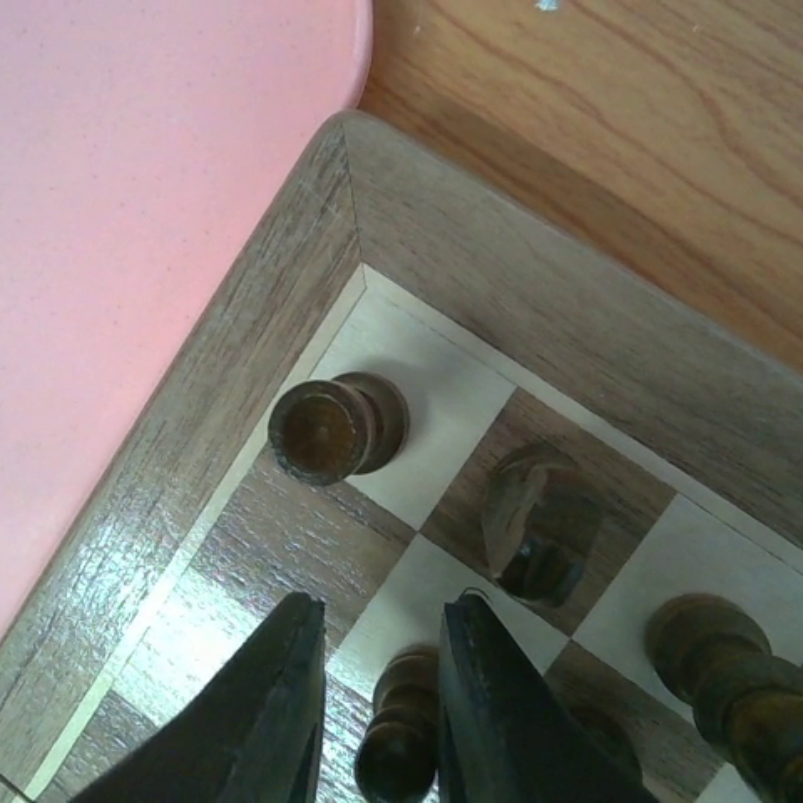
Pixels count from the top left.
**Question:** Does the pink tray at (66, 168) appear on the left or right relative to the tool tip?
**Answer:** left

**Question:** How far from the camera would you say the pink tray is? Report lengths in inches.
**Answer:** 5.8

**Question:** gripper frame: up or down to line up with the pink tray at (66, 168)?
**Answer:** up

